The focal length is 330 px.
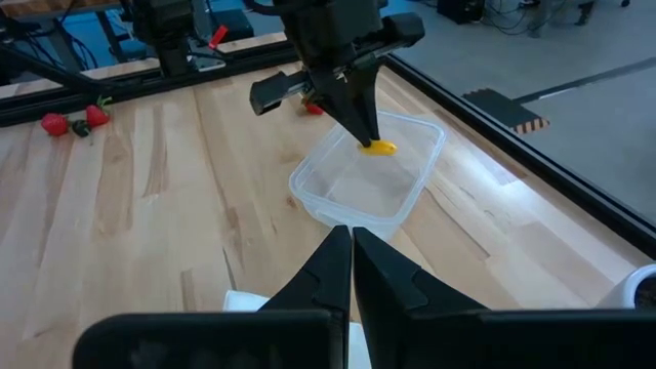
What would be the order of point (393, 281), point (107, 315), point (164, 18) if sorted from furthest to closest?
point (164, 18), point (107, 315), point (393, 281)

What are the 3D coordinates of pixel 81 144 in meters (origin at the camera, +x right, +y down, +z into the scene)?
(-0.366, -0.056, 0.494)

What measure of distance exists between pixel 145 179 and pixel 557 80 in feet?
9.001

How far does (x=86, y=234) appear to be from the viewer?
14.20 inches

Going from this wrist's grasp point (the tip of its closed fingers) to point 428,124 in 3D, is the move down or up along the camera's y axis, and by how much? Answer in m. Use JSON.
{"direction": "up", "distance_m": 0.085}

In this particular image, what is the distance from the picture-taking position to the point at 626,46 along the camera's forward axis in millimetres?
2637

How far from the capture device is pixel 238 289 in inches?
11.89

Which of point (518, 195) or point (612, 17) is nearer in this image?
point (518, 195)

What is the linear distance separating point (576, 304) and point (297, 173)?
0.267 meters

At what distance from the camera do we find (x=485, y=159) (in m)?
0.414

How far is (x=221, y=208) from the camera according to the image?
0.379 meters

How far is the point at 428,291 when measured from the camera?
2.53 inches

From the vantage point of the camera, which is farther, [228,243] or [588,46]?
[588,46]

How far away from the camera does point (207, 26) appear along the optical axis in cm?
61.3

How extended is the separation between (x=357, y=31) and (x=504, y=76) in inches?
100.35

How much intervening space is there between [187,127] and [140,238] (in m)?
0.213

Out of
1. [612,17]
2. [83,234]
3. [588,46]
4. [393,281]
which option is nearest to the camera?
[393,281]

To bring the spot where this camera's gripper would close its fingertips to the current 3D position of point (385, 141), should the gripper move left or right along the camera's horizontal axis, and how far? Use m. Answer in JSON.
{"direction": "right", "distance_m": 0.048}

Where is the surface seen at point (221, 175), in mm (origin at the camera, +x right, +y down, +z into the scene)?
(-132, -8, 422)

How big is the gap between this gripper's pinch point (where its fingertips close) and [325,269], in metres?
0.037

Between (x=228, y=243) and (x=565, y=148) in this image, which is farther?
(x=565, y=148)

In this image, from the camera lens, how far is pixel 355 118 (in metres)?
0.330

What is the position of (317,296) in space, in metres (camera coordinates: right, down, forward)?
(-0.002, 0.021, 0.062)

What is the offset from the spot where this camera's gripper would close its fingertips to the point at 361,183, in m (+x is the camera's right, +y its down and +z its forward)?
(0.031, -0.016, 0.287)

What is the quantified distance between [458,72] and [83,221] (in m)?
2.601

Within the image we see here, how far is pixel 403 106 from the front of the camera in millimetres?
519
